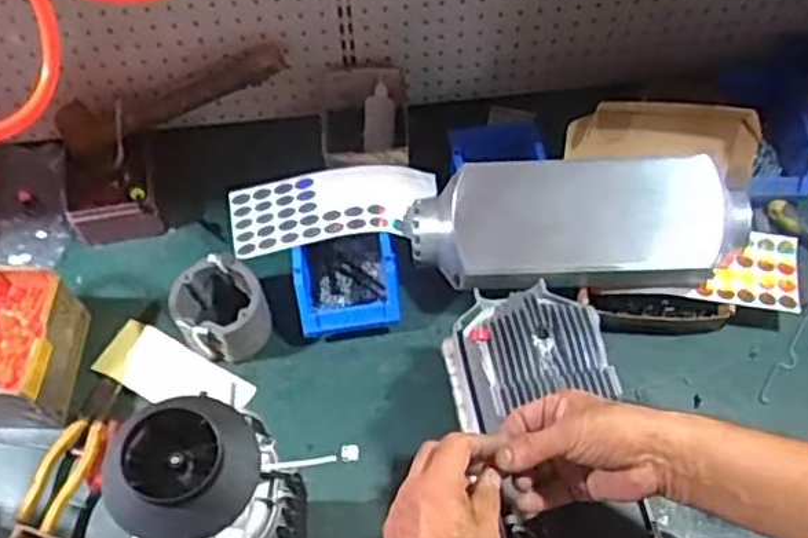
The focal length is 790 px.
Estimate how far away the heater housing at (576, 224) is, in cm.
89.6
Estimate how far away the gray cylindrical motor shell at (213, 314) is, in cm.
91.9
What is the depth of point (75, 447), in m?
0.863
